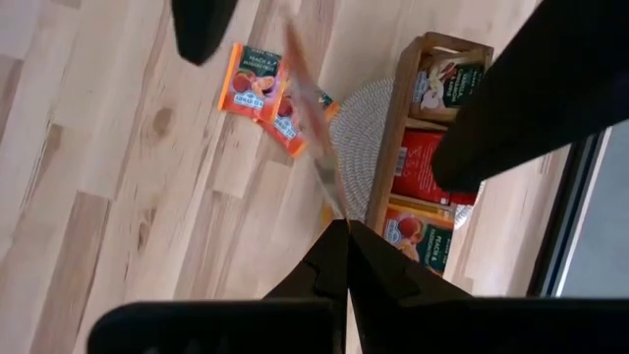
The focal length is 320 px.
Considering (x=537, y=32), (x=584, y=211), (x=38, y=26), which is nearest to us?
(x=537, y=32)

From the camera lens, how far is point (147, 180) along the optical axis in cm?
35.3

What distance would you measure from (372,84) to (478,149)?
316 mm

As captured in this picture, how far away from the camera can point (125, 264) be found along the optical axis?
354 mm

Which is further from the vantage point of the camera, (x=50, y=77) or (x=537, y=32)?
(x=50, y=77)

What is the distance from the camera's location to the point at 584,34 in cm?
5.3

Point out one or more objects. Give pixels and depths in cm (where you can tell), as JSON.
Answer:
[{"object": "tray", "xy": [403, 147], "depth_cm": 33.3}, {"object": "round pale woven mat", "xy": [359, 147], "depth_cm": 36.2}, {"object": "single orange tea sachet", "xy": [314, 128]}]

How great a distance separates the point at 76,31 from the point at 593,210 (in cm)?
63.5

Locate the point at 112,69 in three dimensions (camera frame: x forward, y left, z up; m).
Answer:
(0.346, 0.228, 0.118)

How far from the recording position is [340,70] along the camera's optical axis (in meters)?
0.36

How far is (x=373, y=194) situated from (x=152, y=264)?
0.26m

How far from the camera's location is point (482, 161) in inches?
2.49

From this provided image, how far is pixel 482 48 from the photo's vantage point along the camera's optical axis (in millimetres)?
299

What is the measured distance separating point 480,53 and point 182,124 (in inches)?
12.39

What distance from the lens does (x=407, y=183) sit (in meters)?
0.32

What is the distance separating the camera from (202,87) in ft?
1.16

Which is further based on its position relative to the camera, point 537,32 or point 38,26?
point 38,26

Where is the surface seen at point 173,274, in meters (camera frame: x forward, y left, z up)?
(0.358, 0.166, -0.111)
